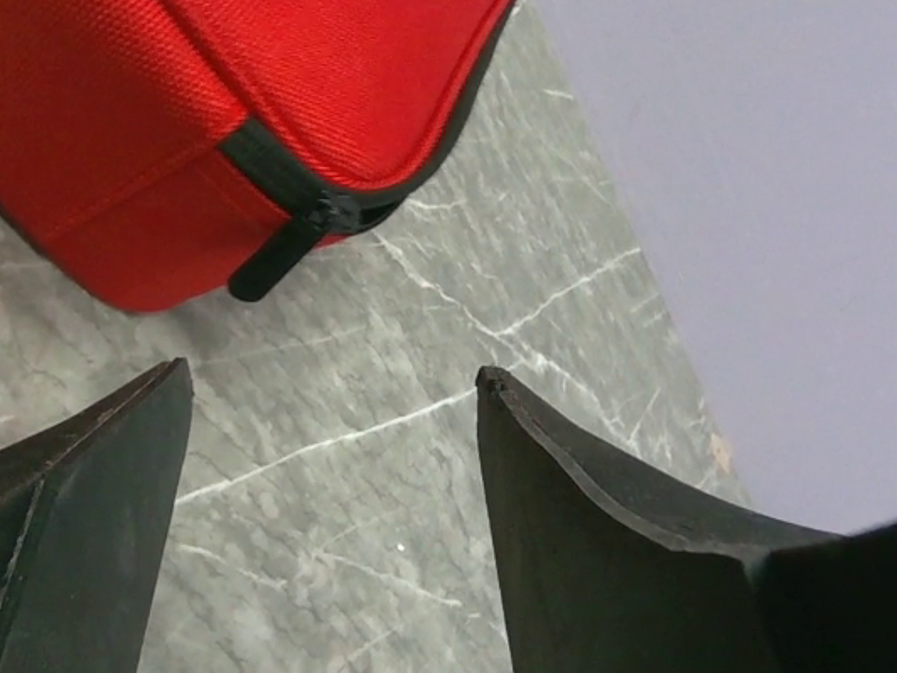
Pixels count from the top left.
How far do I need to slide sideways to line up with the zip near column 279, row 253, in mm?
left: 13 millimeters
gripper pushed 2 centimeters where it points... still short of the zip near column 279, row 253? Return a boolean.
true
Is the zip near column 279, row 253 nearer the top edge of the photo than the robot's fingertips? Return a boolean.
true
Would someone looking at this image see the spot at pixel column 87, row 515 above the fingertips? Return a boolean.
false
